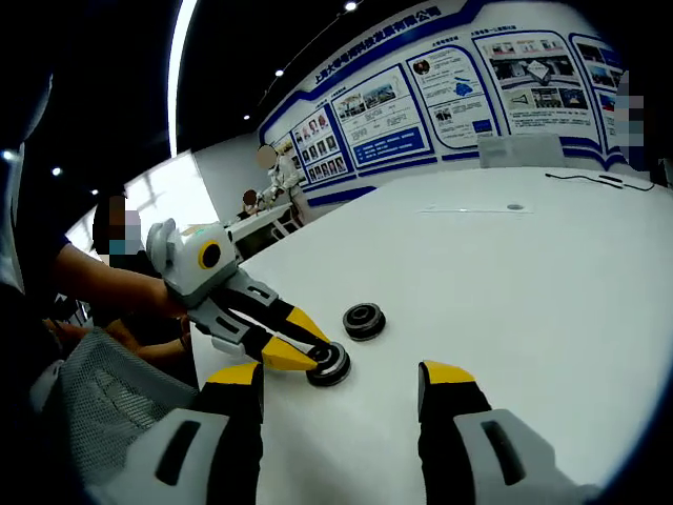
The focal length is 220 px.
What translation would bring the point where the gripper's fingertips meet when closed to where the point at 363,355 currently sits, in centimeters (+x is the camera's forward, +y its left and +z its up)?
(7.4, -1.8, -2.8)

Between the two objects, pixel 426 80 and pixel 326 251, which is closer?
pixel 326 251

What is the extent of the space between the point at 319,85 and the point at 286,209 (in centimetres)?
186.3

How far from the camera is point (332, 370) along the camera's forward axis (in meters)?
0.17

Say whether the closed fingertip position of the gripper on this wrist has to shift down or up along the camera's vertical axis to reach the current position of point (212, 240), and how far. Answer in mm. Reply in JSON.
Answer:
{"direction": "up", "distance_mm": 80}

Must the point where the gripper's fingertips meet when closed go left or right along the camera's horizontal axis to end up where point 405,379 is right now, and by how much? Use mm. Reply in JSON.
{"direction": "right", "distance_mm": 48}

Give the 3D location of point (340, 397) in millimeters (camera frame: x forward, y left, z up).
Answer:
(162, 1, -114)

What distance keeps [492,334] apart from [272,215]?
204.3cm

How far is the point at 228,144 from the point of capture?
11.769 feet

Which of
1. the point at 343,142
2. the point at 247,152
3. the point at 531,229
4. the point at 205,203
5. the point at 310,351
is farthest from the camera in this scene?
the point at 247,152

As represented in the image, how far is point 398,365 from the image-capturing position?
0.17 meters

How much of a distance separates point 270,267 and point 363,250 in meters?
0.25

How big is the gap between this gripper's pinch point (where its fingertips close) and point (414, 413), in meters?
0.07

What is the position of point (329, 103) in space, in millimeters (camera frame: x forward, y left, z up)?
(2388, 146, 2059)

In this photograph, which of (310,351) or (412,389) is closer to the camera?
(412,389)

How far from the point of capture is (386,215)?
591mm

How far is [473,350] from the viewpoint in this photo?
152 mm

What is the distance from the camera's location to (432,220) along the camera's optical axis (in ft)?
1.47

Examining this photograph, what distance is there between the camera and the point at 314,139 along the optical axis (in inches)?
115.82

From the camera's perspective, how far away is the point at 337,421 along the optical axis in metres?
0.14

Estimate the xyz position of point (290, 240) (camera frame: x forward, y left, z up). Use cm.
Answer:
(71.7, 16.4, 6.8)

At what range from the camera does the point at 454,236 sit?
0.35 meters

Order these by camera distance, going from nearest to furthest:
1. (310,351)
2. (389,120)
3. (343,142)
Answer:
(310,351) → (389,120) → (343,142)

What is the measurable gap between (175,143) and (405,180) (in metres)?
3.65

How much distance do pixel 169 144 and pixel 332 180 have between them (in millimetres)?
2825

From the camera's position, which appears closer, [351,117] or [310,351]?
[310,351]

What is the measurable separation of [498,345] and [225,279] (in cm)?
26.7
